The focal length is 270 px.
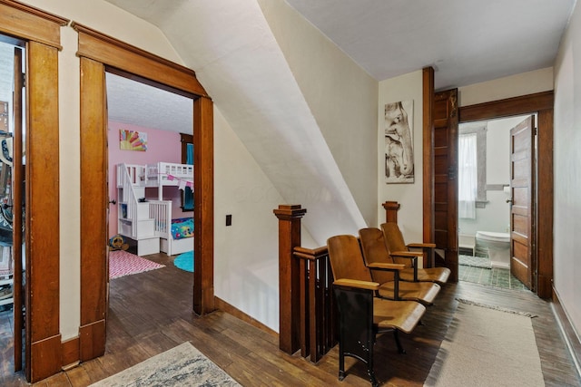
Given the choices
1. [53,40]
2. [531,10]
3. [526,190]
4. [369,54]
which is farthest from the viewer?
[526,190]

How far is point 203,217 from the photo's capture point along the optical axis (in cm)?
240

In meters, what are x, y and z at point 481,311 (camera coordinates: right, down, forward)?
(1.88, 1.16, 2.63)

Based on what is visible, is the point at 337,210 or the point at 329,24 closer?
the point at 329,24

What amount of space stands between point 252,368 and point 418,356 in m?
1.16

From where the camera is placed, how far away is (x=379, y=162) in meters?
3.33

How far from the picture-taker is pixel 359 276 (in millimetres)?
2002

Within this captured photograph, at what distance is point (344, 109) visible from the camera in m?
2.60

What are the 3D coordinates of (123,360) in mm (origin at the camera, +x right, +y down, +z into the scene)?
(-1123, 1120, 1786)

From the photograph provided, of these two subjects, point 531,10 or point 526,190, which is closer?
point 531,10

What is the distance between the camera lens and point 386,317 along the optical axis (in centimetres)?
163

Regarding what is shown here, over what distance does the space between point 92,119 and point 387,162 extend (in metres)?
2.91

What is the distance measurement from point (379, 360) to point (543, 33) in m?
3.01

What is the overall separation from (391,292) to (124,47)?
2.68 m

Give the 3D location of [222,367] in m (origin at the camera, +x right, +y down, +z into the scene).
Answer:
(-0.44, 1.13, 1.73)

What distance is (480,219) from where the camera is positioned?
204 inches

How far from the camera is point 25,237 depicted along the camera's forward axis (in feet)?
5.14

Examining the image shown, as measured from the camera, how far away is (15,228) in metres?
1.64

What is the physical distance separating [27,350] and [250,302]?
1.81m

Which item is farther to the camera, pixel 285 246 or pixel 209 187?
pixel 209 187

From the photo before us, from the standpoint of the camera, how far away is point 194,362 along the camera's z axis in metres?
1.76

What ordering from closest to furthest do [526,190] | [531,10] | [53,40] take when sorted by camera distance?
[53,40] → [531,10] → [526,190]

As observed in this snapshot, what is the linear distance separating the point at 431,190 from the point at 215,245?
2.41 m
